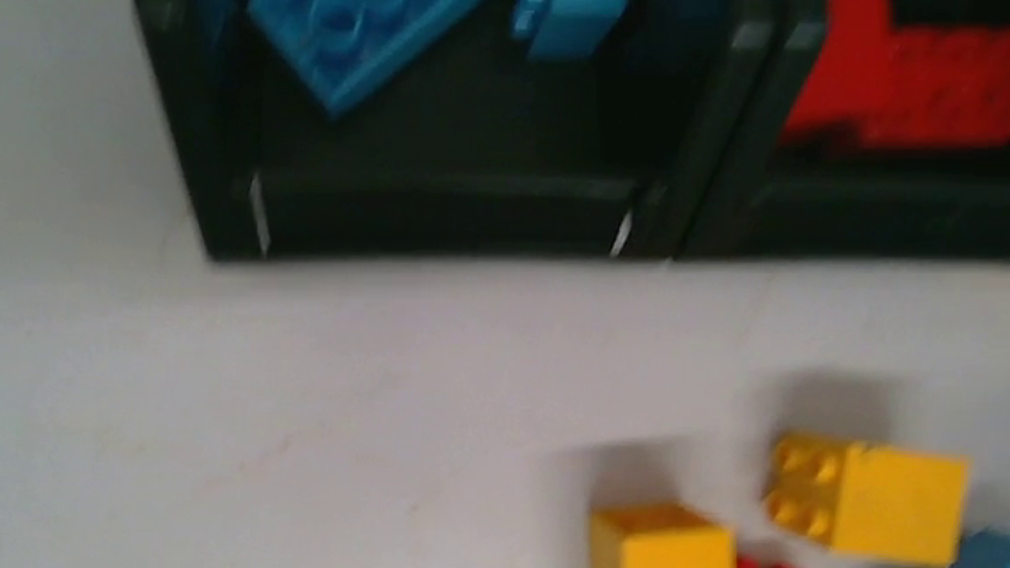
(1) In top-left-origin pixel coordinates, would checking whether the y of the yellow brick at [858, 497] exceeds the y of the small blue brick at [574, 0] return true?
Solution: yes
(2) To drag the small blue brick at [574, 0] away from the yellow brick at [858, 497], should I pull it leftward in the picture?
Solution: yes
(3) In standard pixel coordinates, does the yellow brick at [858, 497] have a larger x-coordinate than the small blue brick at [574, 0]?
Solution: yes
